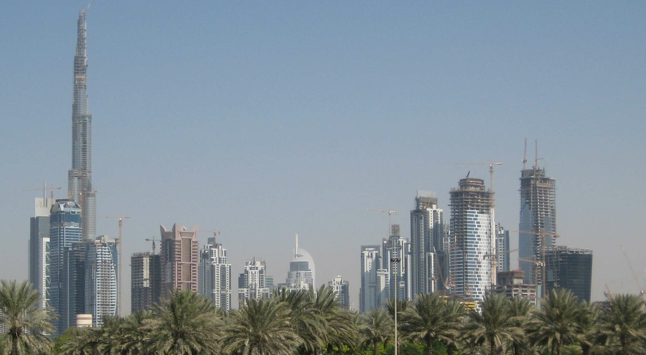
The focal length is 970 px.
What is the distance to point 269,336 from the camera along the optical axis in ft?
259

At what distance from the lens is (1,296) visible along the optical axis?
74359mm

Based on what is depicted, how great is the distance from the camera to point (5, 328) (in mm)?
75225

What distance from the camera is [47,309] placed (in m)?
76.8

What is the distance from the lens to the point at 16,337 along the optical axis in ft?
244

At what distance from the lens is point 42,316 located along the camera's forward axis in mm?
75741

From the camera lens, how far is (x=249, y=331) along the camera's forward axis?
258 ft
